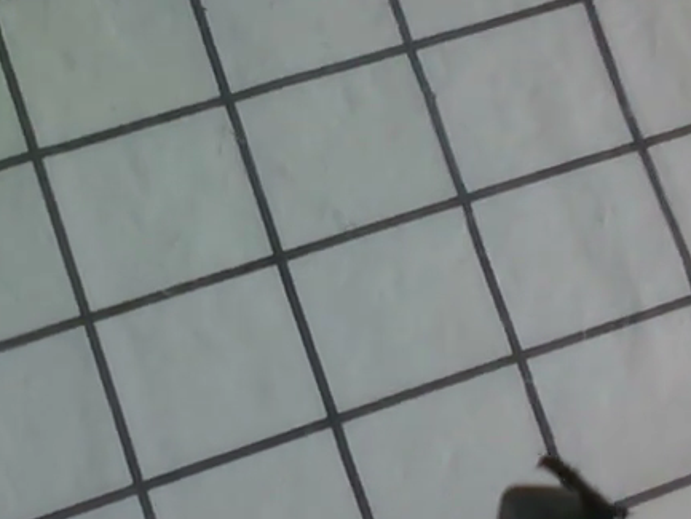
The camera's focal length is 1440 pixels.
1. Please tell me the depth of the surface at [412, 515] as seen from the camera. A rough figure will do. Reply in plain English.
The z-distance from the camera to the surface at [412, 515] is 35 centimeters.
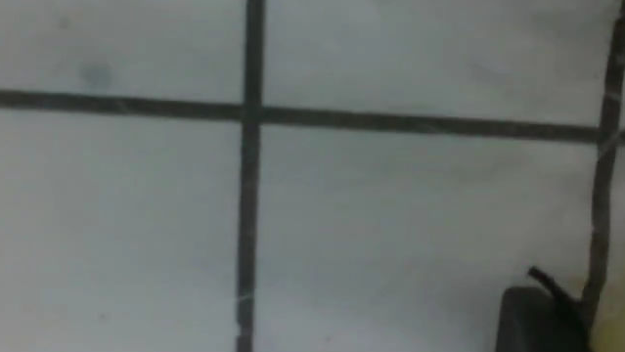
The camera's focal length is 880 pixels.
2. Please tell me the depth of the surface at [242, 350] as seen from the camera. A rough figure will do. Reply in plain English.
The z-distance from the camera to the surface at [242, 350] is 13 centimeters.
